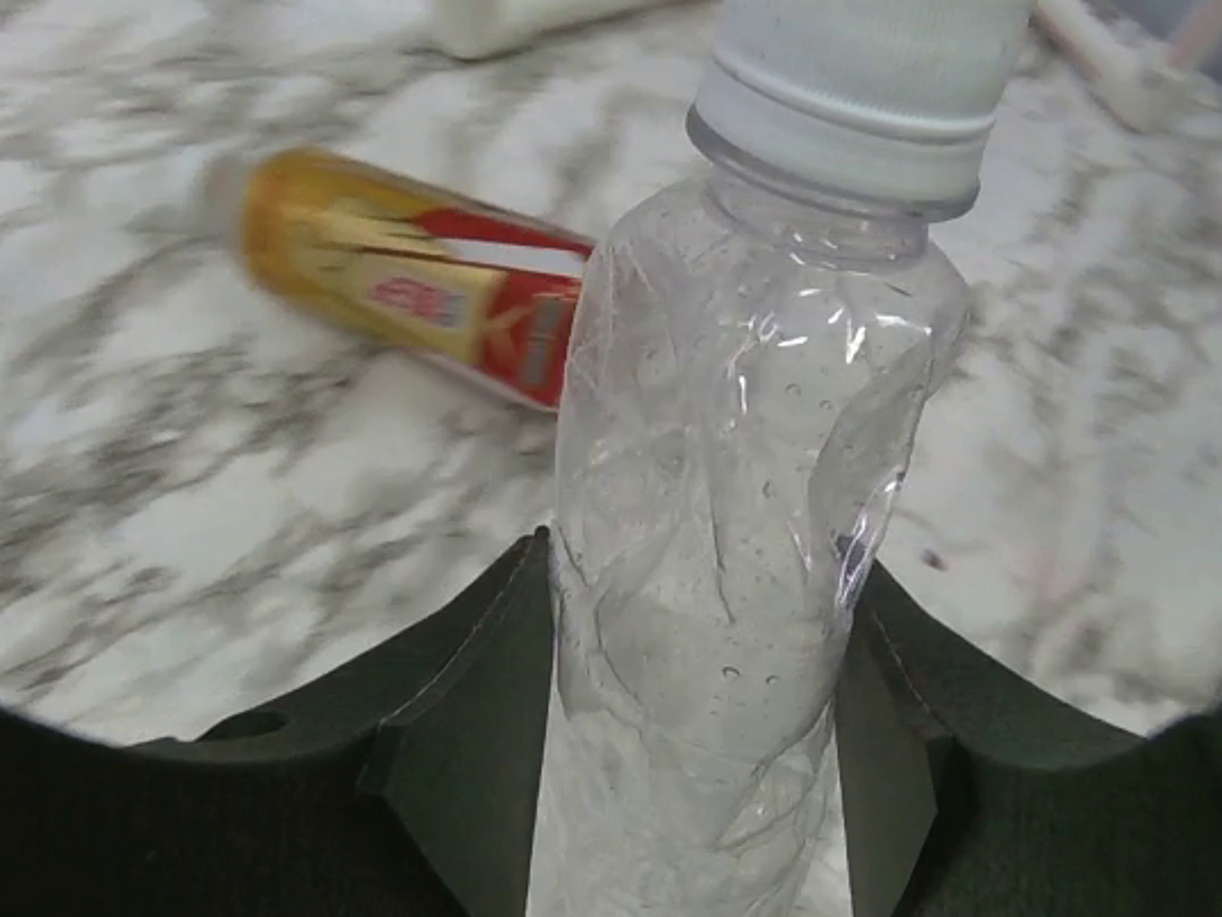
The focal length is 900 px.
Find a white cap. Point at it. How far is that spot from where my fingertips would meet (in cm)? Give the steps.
Where the fingertips would meet: pixel (695, 561), depth ≈ 14.9 cm
White cap: pixel (872, 26), depth ≈ 7.7 cm
Ahead = object depth − fingertip depth = 7.7 − 14.9 = -7.2 cm
Right of the fingertips ≈ 1.9 cm
Down from the fingertips ≈ -5.6 cm
Straight-line distance = √(ahead² + right² + down²) = √((-7.2)² + 1.9² + (-5.6)²) = 9.3 cm
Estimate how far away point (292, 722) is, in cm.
7.5
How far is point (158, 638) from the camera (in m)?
0.314
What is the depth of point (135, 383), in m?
0.351
